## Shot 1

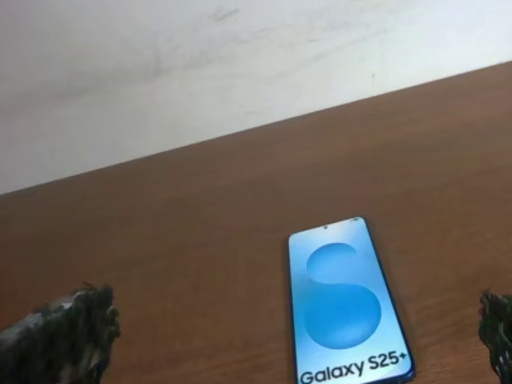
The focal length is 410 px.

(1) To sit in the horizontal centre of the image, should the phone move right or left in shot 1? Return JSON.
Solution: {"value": "left"}
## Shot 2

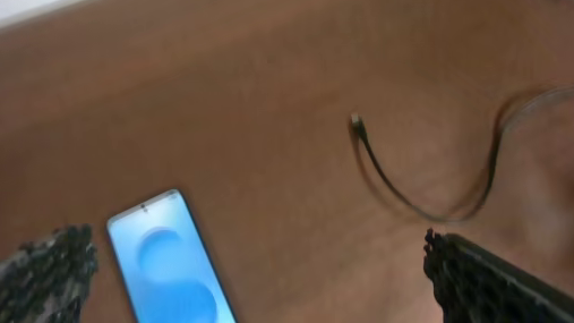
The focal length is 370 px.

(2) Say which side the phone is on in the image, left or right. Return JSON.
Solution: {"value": "left"}
